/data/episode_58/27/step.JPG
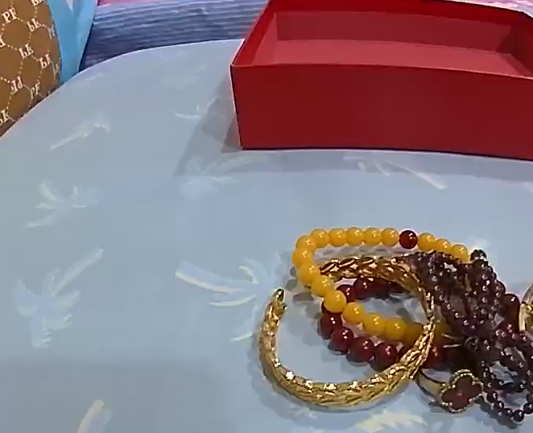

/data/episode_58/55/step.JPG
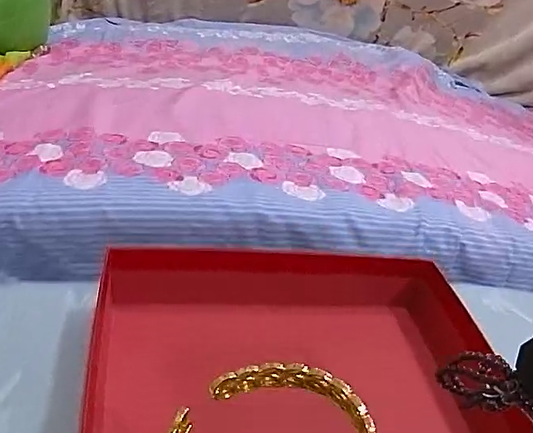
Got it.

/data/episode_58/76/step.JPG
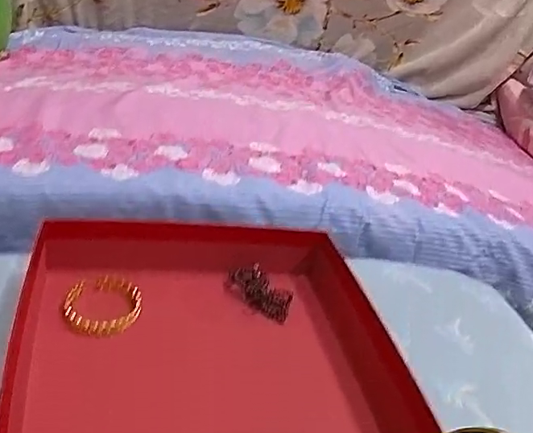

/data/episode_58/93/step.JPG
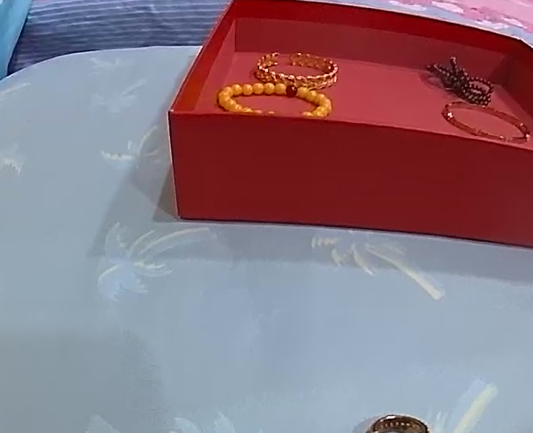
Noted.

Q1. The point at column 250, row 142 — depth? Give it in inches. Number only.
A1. 7.2

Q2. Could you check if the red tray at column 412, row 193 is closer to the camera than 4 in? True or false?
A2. false

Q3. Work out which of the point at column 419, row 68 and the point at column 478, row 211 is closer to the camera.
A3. point at column 478, row 211

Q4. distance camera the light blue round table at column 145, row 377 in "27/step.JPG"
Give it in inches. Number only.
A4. 6.0

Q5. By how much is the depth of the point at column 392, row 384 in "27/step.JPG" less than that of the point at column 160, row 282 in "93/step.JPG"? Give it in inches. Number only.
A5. 1.6

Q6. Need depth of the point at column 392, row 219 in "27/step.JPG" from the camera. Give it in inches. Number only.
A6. 8.4

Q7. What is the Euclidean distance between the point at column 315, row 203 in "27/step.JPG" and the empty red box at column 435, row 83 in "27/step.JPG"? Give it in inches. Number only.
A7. 3.5

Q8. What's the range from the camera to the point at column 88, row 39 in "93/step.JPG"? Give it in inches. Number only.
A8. 17.8

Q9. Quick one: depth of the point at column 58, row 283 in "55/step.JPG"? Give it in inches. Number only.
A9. 14.0

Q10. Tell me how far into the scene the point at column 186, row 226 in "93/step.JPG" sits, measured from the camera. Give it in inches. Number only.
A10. 8.0

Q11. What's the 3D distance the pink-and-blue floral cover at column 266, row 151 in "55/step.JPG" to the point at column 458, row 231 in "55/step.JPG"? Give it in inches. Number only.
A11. 8.4

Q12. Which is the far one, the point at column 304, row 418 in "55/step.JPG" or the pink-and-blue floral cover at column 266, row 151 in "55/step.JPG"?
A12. pink-and-blue floral cover at column 266, row 151 in "55/step.JPG"

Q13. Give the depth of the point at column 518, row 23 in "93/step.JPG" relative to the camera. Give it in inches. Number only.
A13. 20.8

